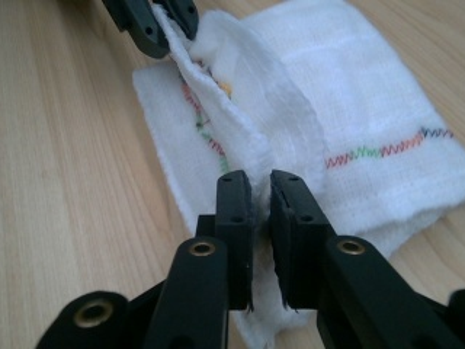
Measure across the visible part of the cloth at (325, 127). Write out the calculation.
True size ≈ 13.4 cm
Opposite edges: (150, 127), (448, 127)
Apparent size = 448 − 150 = 298 px
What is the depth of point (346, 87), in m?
0.141
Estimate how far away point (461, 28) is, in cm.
22.5
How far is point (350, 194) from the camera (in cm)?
12.7
